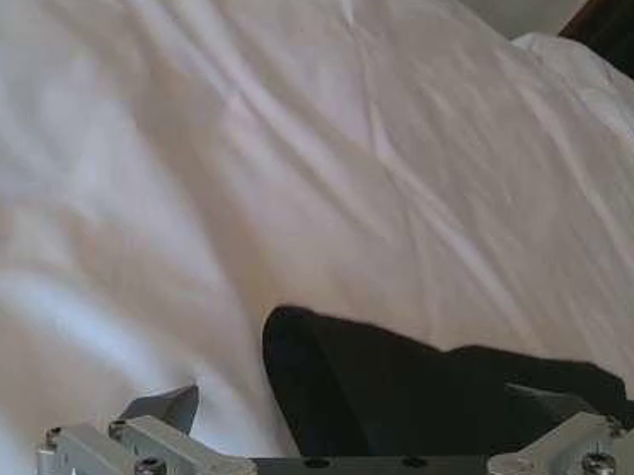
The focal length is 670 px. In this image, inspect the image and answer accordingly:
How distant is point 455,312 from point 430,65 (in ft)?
1.737

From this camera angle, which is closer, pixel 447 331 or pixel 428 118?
pixel 447 331

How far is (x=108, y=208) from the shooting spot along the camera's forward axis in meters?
0.273

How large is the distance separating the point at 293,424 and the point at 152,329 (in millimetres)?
62

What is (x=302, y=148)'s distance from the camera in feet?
1.326

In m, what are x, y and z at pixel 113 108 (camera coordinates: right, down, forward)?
(-0.093, -0.059, 0.308)

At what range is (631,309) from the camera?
655mm

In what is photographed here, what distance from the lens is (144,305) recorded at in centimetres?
25.1

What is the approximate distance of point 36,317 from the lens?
0.716ft

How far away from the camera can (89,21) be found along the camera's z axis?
352mm

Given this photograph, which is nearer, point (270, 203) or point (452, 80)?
point (270, 203)

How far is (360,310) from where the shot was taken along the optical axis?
0.318 meters

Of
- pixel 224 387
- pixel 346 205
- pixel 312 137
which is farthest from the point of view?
pixel 312 137

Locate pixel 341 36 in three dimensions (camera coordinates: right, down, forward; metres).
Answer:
(0.023, -0.184, 0.617)

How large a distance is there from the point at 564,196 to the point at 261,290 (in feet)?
1.825

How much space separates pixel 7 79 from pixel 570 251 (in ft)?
1.689

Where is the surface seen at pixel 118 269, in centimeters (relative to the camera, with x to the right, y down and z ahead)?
(-7.6, 1.2, 25.6)

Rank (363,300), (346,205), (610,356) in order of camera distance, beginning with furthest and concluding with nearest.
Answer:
(610,356) → (346,205) → (363,300)

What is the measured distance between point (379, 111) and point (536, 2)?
11.278ft

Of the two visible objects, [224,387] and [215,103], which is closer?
[224,387]

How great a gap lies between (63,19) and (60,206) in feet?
0.417

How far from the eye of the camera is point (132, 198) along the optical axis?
0.927 feet

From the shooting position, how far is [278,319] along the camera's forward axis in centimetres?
25.5
